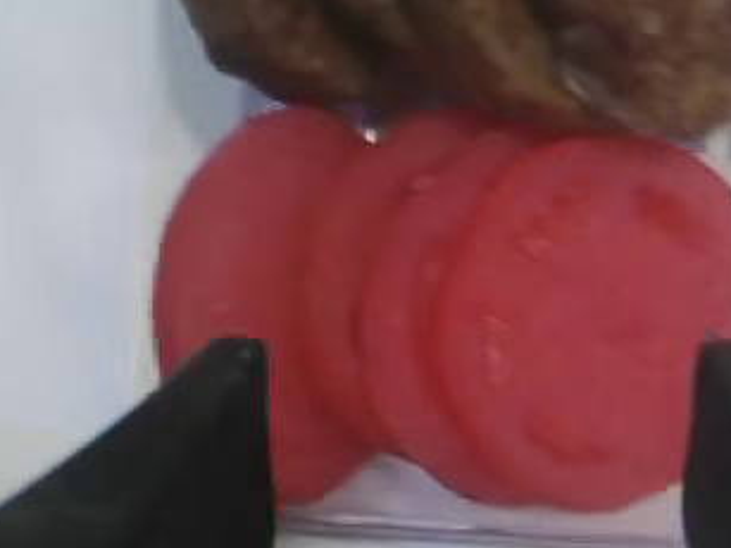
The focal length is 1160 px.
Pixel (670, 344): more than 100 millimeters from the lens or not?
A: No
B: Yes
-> B: Yes
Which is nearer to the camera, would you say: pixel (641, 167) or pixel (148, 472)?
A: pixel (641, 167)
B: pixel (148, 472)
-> B: pixel (148, 472)
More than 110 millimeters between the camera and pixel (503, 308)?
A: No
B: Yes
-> B: Yes
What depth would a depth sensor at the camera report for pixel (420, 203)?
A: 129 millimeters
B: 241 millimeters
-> B: 241 millimeters
